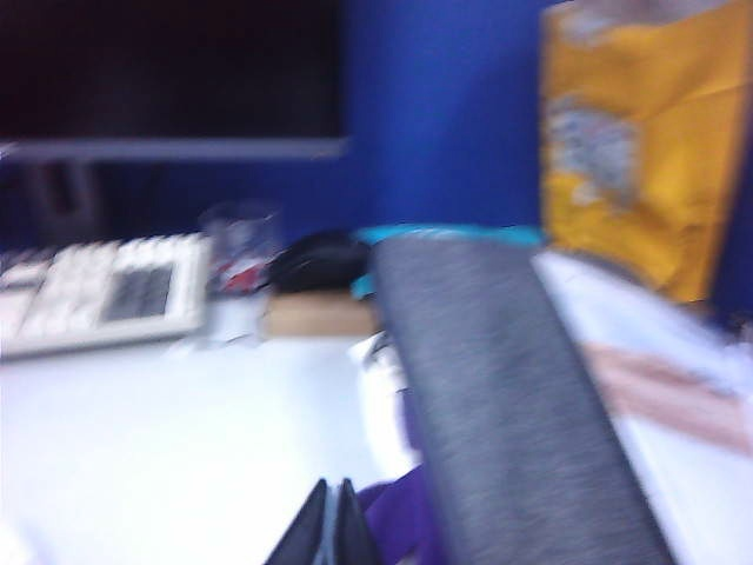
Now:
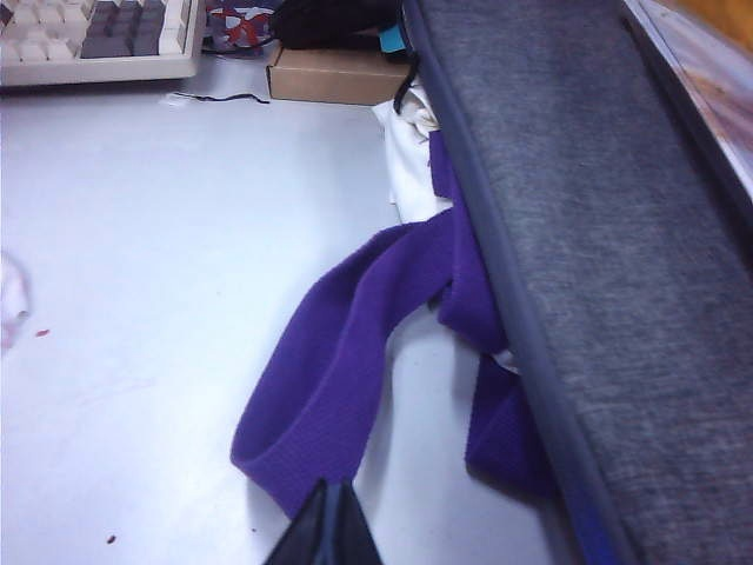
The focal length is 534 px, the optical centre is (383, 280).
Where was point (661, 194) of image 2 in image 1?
[578, 457]
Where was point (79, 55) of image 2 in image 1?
[96, 322]
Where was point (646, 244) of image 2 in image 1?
[568, 511]
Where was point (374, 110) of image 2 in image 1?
[349, 353]
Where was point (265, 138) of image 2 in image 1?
[258, 381]
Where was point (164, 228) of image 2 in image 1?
[169, 487]
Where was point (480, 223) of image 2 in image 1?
[436, 495]
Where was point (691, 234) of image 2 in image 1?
[603, 498]
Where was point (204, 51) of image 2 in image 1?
[205, 295]
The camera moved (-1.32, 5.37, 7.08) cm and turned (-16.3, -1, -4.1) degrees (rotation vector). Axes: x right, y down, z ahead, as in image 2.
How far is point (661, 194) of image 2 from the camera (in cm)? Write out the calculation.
Same point in image 1: (578, 457)
Lens distortion: small
Corrected for the turn = (578, 457) rotated by (16.3, 1, 4.1) degrees = (571, 313)
Parallax in y = 313 - 194 = 119 px
Pixels from centre = 313 - 280 = 33 px
Depth = (focal length * move down - pixels from centre * move ahead) / parallax = (534 * 5.37 - 33 * 7.08) / 119 = (2867.58 - 233.64) / 119 = 2633.94 / 119 = 22.1 cm
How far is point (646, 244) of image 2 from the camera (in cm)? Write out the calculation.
Same point in image 1: (568, 511)
Lens distortion: small
Corrected for the turn = (568, 511) rotated by (16.3, 1, 4.1) degrees = (553, 359)
Parallax in y = 359 - 244 = 115 px
Pixels from centre = 359 - 280 = 79 px
Depth = (focal length * move down - pixels from centre * move ahead) / parallax = (534 * 5.37 - 79 * 7.08) / 115 = (2867.58 - 559.32) / 115 = 2308.26 / 115 = 20.1 cm
